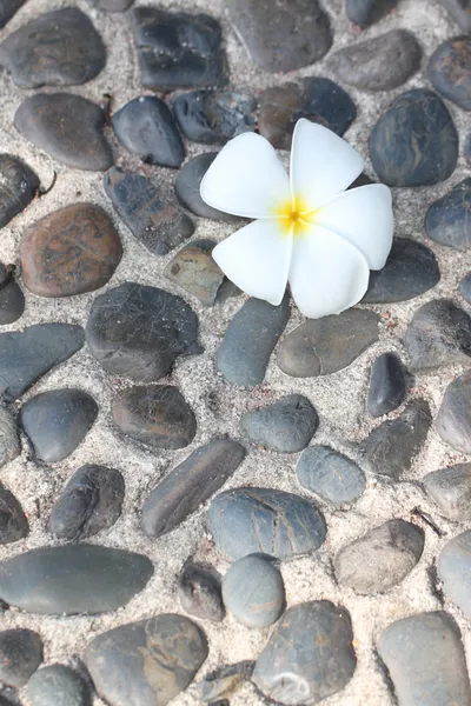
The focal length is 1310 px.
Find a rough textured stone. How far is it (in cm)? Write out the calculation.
Pixel: (190, 485)
Edges: (143, 528), (237, 443)
Span in the image = sqrt((237 - 143)**2 + (528 - 443)**2) = 127 px
Real span ~ 5.0 cm
Distance from the camera = focal length * real span / span in the image = 1310 * 5.0 / 127 = 51.6 cm
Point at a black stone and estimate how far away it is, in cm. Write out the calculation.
Pixel: (415, 141)
Edges: (400, 185), (430, 91)
Span in the image = sqrt((430 - 400)**2 + (185 - 91)**2) = 99 px
Real span ~ 4.1 cm
Distance from the camera = focal length * real span / span in the image = 1310 * 4.1 / 99 = 54.3 cm
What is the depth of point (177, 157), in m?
0.55
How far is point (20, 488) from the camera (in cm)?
51.2
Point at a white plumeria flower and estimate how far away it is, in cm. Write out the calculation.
Pixel: (300, 220)
Edges: (230, 142), (364, 293)
Span in the image = sqrt((364 - 230)**2 + (293 - 142)**2) = 202 px
Real span ~ 7.9 cm
Distance from the camera = focal length * real span / span in the image = 1310 * 7.9 / 202 = 51.2 cm
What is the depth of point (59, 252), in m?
0.53
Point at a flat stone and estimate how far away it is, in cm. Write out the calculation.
Pixel: (265, 524)
Edges: (207, 518), (325, 528)
Span in the image = sqrt((325 - 207)**2 + (528 - 518)**2) = 118 px
Real span ~ 4.5 cm
Distance from the camera = focal length * real span / span in the image = 1310 * 4.5 / 118 = 50.0 cm
